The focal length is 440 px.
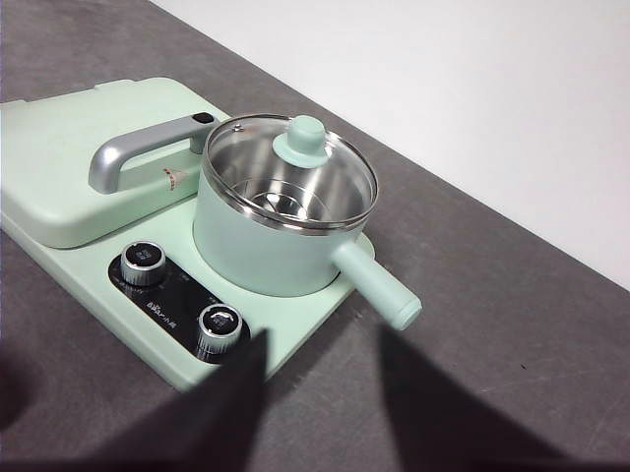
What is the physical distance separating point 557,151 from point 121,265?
2.014 ft

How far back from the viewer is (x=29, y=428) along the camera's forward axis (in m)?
0.31

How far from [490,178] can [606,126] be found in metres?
0.17

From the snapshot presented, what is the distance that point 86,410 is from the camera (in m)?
0.33

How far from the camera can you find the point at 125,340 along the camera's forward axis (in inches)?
13.28

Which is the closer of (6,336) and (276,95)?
(6,336)

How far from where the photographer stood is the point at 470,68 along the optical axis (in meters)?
0.68

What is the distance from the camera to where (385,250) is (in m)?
0.58

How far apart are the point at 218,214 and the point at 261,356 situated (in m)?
0.26

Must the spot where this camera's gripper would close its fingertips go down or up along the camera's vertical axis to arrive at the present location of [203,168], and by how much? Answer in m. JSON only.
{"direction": "up", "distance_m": 0.084}

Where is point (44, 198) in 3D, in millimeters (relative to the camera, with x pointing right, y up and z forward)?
(-218, 29, 350)

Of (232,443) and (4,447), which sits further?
(4,447)

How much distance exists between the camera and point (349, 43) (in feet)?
2.52

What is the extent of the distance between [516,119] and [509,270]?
0.23 metres

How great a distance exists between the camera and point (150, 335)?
329 millimetres

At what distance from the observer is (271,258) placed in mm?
360

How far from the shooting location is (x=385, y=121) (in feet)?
2.59

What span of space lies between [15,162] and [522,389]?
0.53m

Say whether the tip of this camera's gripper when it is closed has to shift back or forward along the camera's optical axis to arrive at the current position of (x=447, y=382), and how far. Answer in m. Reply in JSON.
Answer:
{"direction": "back", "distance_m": 0.034}

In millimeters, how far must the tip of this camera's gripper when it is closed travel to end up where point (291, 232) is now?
223

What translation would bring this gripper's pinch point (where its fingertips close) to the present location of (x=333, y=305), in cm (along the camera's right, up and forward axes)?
(0.9, -3.6, 28.6)

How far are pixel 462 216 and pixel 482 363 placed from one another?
272 millimetres

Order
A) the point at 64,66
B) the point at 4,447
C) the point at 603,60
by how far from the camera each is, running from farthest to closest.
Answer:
the point at 64,66 → the point at 603,60 → the point at 4,447

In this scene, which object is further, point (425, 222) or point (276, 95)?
point (276, 95)

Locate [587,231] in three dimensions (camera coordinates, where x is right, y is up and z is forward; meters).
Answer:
(0.406, 0.005, 0.685)

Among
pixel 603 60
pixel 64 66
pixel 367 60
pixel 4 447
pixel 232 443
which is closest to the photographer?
pixel 232 443

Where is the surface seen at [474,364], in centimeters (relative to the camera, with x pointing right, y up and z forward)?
(16.5, -14.0, 48.2)
